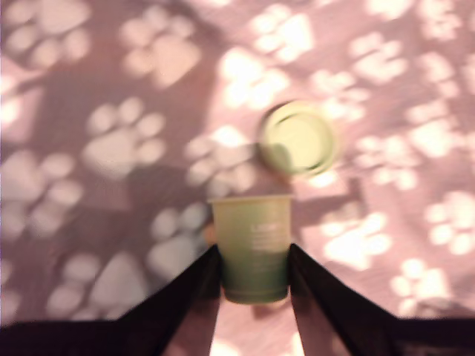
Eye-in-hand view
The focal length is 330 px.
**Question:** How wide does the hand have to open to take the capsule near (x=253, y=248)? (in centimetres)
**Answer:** 2.4cm.

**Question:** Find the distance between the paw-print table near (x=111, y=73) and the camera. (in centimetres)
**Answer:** 14.3cm.

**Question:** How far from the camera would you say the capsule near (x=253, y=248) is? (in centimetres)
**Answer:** 11.1cm.

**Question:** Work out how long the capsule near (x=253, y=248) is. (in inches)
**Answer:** 1.4in.

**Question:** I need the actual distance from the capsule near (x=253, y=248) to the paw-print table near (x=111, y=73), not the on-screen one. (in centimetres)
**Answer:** 9.5cm.

